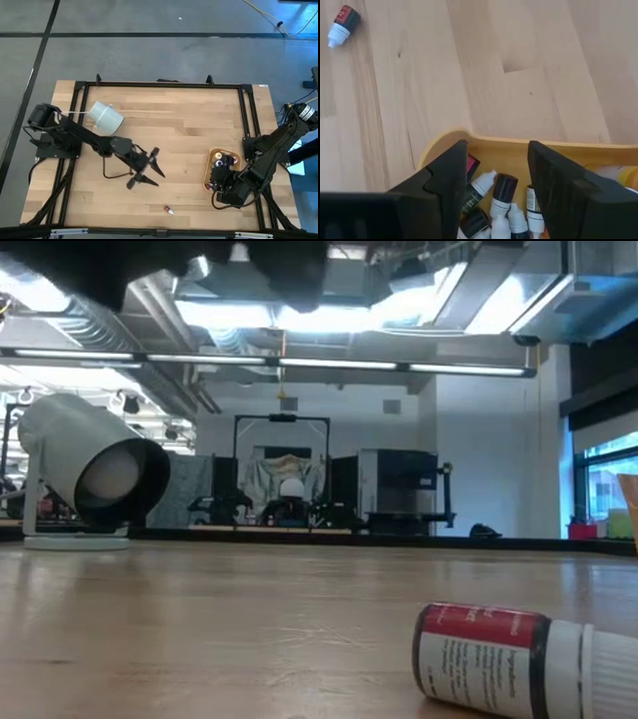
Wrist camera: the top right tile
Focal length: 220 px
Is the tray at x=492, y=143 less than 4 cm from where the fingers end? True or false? false
